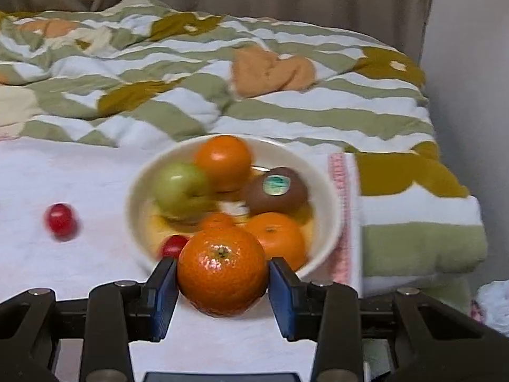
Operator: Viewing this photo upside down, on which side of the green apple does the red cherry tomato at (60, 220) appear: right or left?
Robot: right
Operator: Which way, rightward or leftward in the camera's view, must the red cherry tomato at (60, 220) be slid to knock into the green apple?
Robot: rightward
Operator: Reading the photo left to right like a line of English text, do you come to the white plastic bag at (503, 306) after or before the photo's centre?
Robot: after
